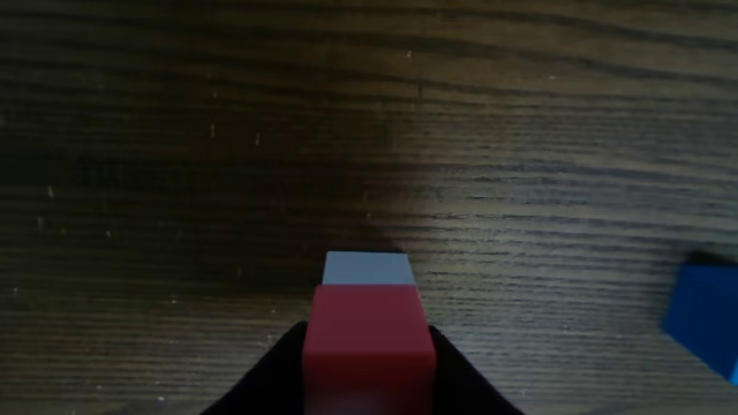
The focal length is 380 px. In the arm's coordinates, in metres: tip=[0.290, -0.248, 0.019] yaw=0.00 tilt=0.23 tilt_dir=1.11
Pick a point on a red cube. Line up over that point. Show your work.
Red cube: at (369, 339)
Spot straight below the gripper: (358, 292)
Offset right in the image ≈ 0.001 m
Offset up in the image ≈ 0.015 m, ignoring height (the point only appears below the landing spot because of the viewpoint)
Image right, in the arm's axes = (cos(yaw), sin(yaw)) = (cos(0.00), sin(0.00)) = (1.000, 0.000)
Image up, in the arm's axes = (-sin(yaw), cos(yaw)) = (0.000, 1.000)
Move = offset right × image right + offset up × image up = 0.001 × (1.000, 0.000) + 0.015 × (0.000, 1.000) = (0.001, 0.015) m
New position = tip + move = (0.290, -0.248) + (0.001, 0.015) = (0.291, -0.233) m
Length of the move = √(0.001² + 0.015²) = 0.015 m
Lined up before the move (within 0.02 m)? 0.015 < 0.02, so yes
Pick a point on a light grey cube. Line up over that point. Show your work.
Light grey cube: at (368, 269)
Spot straight below the gripper: (358, 292)
Offset right in the image ≈ 0.003 m
Offset up in the image ≈ 0.014 m
Image right, in the arm's axes = (cos(yaw), sin(yaw)) = (cos(0.00), sin(0.00)) = (1.000, 0.000)
Image up, in the arm's axes = (-sin(yaw), cos(yaw)) = (0.000, 1.000)
Move = offset right × image right + offset up × image up = 0.003 × (1.000, 0.000) + 0.014 × (0.000, 1.000) = (0.003, 0.014) m
New position = tip + move = (0.290, -0.248) + (0.003, 0.014) = (0.293, -0.234) m
Length of the move = √(0.003² + 0.014²) = 0.014 m
Lined up before the move (within 0.02 m)? 0.014 < 0.02, so yes
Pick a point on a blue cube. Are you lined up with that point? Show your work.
Blue cube: at (703, 329)
Spot straight below the gripper: (358, 292)
Offset right in the image ≈ 0.108 m
Offset up in the image ≈ -0.007 m
Image right, in the arm's axes = (cos(yaw), sin(yaw)) = (cos(0.00), sin(0.00)) = (1.000, 0.000)
Image up, in the arm's axes = (-sin(yaw), cos(yaw)) = (0.000, 1.000)
Move = offset right × image right + offset up × image up = 0.108 × (1.000, 0.000) + (-0.007) × (0.000, 1.000) = (0.108, -0.007) m
New position = tip + move = (0.290, -0.248) + (0.108, -0.007) = (0.398, -0.255) m
Length of the move = √(0.108² + (-0.007)²) = 0.108 m
Lined up (within 0.02 m)? 0.108 ≥ 0.02, so no
